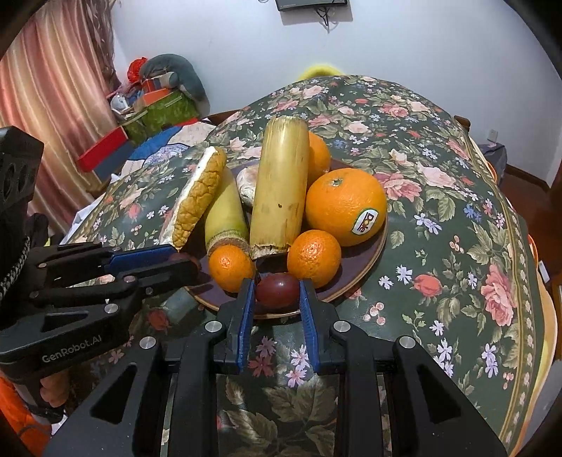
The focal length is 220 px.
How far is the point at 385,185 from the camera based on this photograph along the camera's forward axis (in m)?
0.20

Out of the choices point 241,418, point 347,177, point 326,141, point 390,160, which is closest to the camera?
point 241,418

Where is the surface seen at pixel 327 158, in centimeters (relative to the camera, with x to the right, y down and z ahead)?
(5.1, -7.1, 19.3)

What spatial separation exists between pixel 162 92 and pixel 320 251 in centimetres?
166.8

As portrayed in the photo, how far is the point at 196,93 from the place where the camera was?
1.29m

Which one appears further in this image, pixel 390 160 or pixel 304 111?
pixel 304 111

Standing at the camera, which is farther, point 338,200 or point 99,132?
point 99,132

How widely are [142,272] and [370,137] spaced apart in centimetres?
33.7

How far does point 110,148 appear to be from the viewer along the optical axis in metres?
0.79

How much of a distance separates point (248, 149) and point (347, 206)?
9.84 inches

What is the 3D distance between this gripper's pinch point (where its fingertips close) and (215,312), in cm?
5.3

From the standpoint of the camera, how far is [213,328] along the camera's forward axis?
0.08 meters

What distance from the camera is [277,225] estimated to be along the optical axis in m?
0.14

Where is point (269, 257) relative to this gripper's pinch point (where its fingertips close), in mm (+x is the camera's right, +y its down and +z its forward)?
(-4, -19, 26)

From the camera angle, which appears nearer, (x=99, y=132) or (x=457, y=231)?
(x=457, y=231)

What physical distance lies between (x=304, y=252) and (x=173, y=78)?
1.67 m

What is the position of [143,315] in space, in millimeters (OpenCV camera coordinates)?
(-110, 69, 150)

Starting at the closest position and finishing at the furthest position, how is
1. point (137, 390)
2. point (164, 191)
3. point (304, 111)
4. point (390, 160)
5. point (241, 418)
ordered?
point (137, 390) < point (241, 418) < point (390, 160) < point (164, 191) < point (304, 111)

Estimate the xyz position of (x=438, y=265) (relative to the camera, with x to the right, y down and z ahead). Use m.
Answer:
(0.129, 0.025, 0.134)

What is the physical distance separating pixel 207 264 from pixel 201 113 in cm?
175.6

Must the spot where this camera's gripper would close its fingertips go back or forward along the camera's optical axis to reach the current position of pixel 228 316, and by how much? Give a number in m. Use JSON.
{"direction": "back", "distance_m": 0.041}

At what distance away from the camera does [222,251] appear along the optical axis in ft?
0.47

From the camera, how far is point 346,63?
3.076 ft

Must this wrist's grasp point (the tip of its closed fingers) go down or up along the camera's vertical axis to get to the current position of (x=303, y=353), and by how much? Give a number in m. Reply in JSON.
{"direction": "down", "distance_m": 0.036}

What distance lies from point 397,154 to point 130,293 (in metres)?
0.31

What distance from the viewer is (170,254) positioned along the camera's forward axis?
0.15m

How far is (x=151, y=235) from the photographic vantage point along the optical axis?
0.22 m
